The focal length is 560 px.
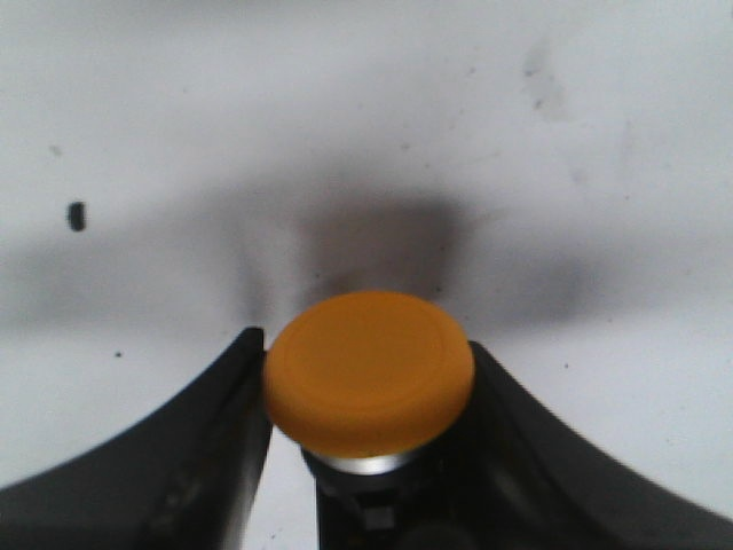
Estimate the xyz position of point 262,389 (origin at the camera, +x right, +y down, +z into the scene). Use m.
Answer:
(-0.019, 0.025, 0.102)

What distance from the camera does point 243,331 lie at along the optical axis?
0.383ft

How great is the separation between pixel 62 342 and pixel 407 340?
0.249 ft

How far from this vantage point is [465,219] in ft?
0.402

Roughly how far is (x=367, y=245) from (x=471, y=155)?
2.9 centimetres

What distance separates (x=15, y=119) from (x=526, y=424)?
99 millimetres

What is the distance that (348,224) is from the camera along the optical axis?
11.9 cm

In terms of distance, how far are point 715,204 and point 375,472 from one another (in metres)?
0.098

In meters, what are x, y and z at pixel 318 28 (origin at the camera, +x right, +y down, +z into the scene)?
(-0.008, -0.039, 0.098)

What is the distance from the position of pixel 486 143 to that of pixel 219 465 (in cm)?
7.7

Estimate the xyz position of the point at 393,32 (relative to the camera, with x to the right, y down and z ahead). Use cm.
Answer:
(0.5, -3.9, 10.0)

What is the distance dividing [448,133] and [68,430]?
112mm

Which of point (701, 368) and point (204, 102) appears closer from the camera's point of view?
point (204, 102)

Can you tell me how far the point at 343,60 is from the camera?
102 mm

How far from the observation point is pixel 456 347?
103mm

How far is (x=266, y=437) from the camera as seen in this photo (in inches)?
4.49

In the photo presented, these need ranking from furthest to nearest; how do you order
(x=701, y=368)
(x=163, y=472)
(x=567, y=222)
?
1. (x=701, y=368)
2. (x=567, y=222)
3. (x=163, y=472)

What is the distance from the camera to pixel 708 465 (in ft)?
0.587

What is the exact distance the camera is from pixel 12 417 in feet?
0.428

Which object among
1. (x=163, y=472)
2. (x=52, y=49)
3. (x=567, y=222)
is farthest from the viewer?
(x=567, y=222)

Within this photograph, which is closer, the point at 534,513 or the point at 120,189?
the point at 534,513

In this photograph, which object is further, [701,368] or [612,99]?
[701,368]

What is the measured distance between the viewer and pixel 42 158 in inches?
4.04
